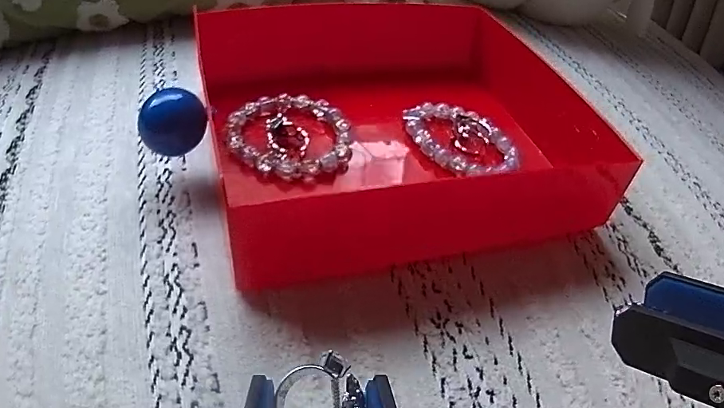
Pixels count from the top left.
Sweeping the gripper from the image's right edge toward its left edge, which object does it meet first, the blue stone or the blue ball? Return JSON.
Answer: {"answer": "the blue stone"}
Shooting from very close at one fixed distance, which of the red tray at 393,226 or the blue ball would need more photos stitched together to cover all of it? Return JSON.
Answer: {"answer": "the red tray"}
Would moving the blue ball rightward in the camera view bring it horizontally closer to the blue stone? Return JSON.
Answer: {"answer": "yes"}
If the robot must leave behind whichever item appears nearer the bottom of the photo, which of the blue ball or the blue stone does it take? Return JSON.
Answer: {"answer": "the blue ball"}
